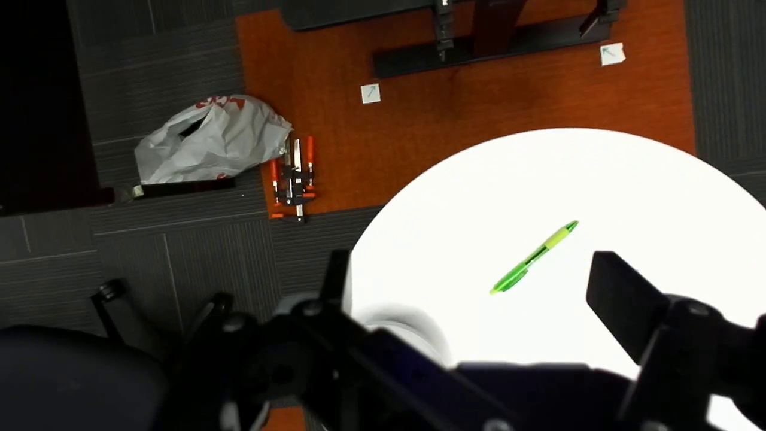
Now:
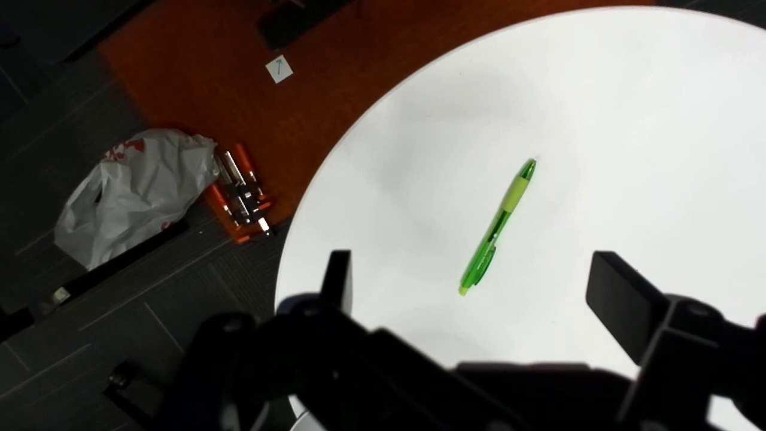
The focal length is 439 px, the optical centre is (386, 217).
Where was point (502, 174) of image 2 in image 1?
[552, 221]
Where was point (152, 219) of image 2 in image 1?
[216, 166]
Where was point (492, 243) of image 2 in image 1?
[527, 266]
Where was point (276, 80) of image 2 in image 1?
[364, 101]
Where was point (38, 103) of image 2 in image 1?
[163, 38]
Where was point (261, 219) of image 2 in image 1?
[299, 205]
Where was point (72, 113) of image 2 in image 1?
[187, 56]
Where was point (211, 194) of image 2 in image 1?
[267, 168]
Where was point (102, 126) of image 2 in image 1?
[206, 77]
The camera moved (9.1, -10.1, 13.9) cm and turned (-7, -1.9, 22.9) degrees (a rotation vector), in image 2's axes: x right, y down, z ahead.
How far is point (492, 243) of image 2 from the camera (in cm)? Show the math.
In image 1: (527, 266)
Lens distortion: small
With the camera's turn undone = (527, 266) rotated by (7, 1.9, -22.9) degrees = (541, 152)
Shift in y = 152 - 243 = -91 px
Pixels from centre = 152 - 217 = -65 px
Depth = (focal length * move down - pixels from centre * move ahead) / shift = (439 * (-10.1) - (-65) * 13.9) / (-91) = (-4433.9 - (-903.5)) / (-91) = -3530.4 / (-91) = 38.8 cm
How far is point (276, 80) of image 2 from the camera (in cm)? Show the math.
In image 1: (364, 101)
Lens distortion: small
With the camera's turn undone = (364, 101) rotated by (7, 1.9, -22.9) degrees = (322, 59)
Shift in x = 322 - 276 = 46 px
Pixels from centre = 322 - 386 = -64 px
Depth = (focal length * move right - pixels from centre * move ahead) / shift = (439 * 9.1 - (-64) * 13.9) / 46 = (3994.9 - (-889.6)) / 46 = 4884.5 / 46 = 106.2 cm
